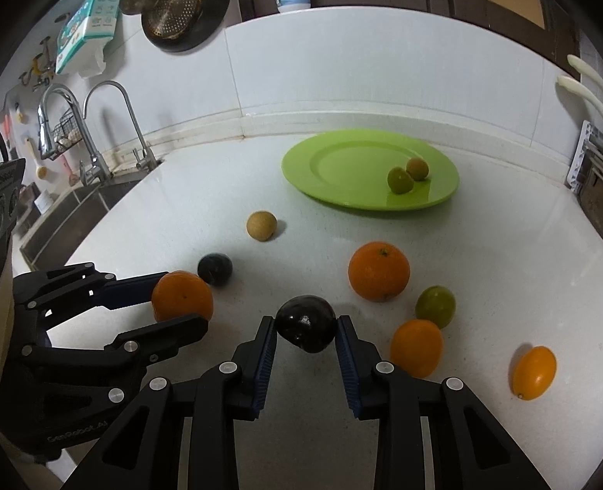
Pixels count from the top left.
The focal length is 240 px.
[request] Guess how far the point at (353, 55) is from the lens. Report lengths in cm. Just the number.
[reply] 29.1
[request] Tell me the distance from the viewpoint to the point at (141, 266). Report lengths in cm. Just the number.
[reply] 20.8
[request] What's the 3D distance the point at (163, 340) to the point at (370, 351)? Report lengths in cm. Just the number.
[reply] 9.5
